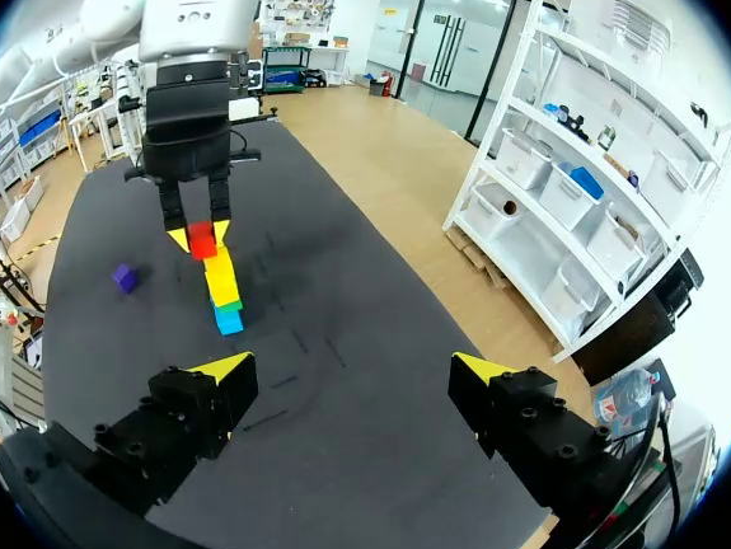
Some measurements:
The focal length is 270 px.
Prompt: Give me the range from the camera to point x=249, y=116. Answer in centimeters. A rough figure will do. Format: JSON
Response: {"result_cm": 184}

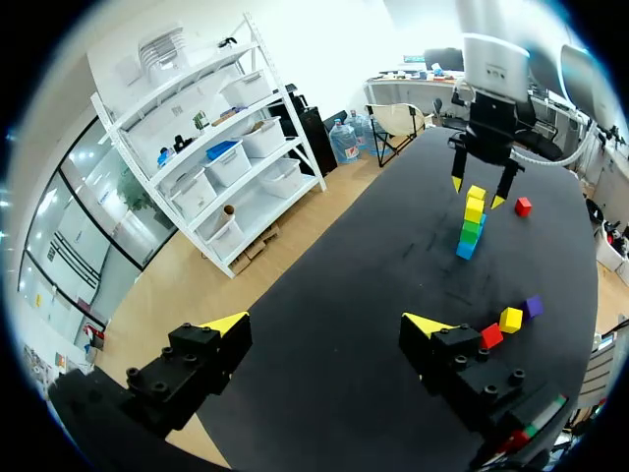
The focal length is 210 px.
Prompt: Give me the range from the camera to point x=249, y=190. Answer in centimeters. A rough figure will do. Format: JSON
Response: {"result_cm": 181}

